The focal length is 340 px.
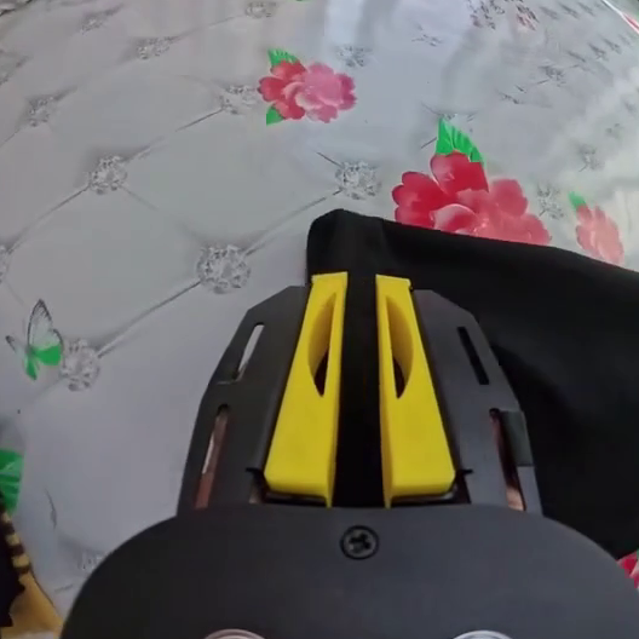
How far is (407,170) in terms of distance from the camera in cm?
22.1

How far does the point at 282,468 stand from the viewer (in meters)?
0.067

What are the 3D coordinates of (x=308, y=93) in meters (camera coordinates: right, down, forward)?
(-0.013, -0.169, 0.221)

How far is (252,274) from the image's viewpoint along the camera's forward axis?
0.644 feet

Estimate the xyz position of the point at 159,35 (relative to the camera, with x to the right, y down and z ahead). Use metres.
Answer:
(-0.153, -0.241, 0.217)

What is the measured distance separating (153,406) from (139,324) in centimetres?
4.6

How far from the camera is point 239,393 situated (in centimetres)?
8.2

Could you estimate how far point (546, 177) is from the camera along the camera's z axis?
9.46 inches

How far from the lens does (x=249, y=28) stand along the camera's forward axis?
0.746 ft

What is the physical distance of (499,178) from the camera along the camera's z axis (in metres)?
0.232

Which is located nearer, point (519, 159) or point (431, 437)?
point (431, 437)

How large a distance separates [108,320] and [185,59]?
0.210 m

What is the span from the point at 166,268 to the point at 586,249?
0.328 meters

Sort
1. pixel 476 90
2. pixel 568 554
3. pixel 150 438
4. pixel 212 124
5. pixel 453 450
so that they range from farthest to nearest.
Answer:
pixel 476 90 > pixel 212 124 > pixel 150 438 > pixel 453 450 > pixel 568 554

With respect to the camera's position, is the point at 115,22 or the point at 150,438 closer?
the point at 150,438

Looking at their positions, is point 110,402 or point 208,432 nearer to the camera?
point 208,432

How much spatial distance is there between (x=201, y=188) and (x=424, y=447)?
0.198 metres

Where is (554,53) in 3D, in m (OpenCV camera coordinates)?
(0.303, -0.346, 0.285)

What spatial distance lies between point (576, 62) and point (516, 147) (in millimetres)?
273

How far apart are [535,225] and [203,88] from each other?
0.928 ft

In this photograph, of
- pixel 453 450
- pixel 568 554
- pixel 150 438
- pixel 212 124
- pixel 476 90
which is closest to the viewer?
pixel 568 554

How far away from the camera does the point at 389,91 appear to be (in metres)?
0.231

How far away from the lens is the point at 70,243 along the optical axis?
0.185m
